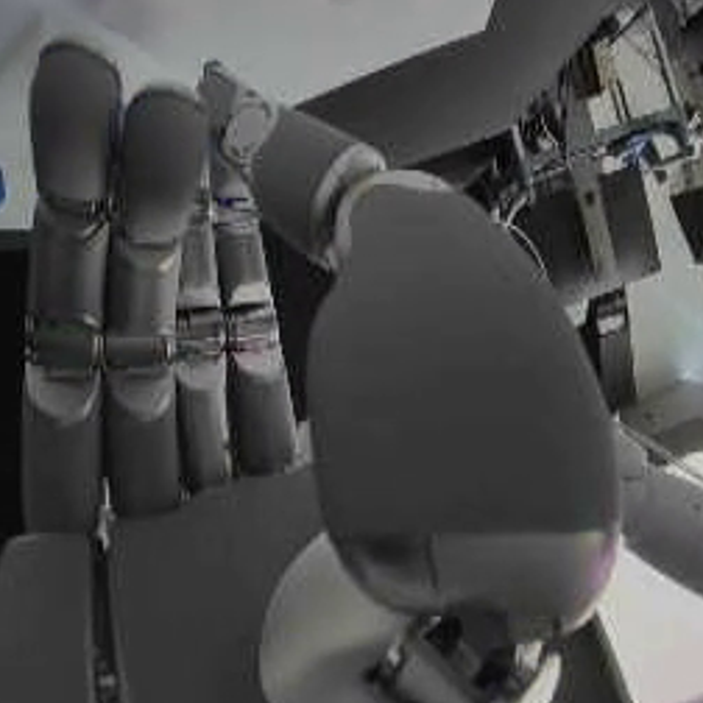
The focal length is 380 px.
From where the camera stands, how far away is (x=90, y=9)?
0.265 ft

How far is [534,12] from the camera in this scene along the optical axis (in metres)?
0.191

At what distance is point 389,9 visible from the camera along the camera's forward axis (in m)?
0.145

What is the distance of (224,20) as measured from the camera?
113 mm

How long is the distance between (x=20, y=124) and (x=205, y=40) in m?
0.097

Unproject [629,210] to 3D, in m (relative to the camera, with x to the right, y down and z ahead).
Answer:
(0.951, -0.322, 1.054)

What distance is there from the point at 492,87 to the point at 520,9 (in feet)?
0.462

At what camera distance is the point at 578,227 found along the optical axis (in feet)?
3.733

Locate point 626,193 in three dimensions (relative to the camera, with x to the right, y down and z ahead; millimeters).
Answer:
(953, -370, 1058)

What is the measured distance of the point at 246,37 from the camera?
130 mm

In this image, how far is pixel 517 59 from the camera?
10.44 inches

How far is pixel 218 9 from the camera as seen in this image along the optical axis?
10.6 cm

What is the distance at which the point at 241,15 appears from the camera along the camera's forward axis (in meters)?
0.114

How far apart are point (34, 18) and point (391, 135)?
368 mm

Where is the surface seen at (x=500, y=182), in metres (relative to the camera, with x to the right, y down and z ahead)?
(0.588, -0.492, 1.331)

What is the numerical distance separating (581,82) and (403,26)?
4.375 ft

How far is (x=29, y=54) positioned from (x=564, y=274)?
1.406 meters

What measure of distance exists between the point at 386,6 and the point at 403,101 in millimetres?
162
